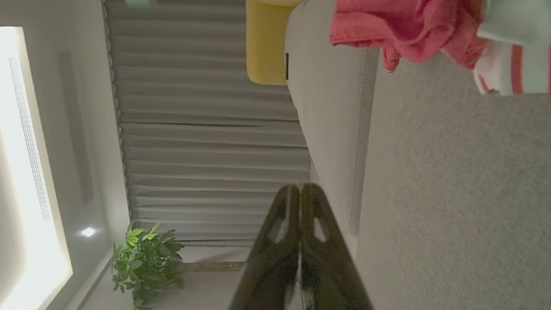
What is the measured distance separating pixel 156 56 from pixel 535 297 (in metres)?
3.998

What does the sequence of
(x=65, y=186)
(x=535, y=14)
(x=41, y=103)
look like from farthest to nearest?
1. (x=65, y=186)
2. (x=41, y=103)
3. (x=535, y=14)

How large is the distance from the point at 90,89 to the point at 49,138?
2.479ft

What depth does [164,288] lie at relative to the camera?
3659 mm

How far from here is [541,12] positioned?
0.395 feet

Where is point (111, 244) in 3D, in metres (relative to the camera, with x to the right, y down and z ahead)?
(-1.958, 1.071, 4.418)

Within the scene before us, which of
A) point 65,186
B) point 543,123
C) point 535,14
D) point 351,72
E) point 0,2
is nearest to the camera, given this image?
point 535,14

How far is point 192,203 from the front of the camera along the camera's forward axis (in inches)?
169.86

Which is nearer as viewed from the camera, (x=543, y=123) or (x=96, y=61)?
(x=543, y=123)

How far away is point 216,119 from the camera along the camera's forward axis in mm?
3983

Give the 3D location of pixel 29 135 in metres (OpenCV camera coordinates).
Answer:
(-1.979, -0.159, 3.019)

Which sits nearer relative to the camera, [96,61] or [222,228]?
[96,61]

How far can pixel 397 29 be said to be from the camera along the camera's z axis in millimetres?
168

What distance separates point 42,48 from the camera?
3190mm

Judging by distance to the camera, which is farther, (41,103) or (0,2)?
(41,103)

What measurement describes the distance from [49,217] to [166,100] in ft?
5.060

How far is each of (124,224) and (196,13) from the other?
98.84 inches

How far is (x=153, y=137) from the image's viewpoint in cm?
404.7

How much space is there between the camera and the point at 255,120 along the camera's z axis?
13.085 ft

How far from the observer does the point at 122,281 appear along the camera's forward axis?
3562 millimetres

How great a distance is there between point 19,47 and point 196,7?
1.540 m

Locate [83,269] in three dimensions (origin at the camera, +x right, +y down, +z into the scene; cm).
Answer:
(-200.1, 119.6, 384.7)

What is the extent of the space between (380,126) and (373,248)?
0.412 feet
